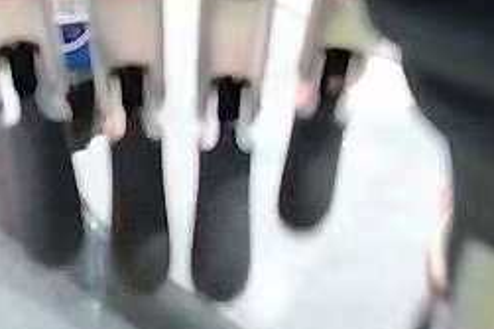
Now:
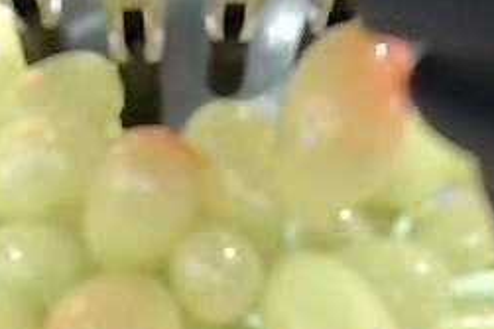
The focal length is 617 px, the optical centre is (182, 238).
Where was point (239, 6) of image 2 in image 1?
on the gripper
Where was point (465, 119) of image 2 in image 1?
on the gripper
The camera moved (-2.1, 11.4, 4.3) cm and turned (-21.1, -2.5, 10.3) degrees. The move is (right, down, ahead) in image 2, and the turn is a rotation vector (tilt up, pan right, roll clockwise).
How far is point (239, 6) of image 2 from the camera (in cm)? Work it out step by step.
Match in image 1: it moves with the camera, so can't triangulate
Depth ~ 11.7 cm
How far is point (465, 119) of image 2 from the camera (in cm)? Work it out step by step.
Match in image 1: it moves with the camera, so can't triangulate
Depth ~ 5.4 cm
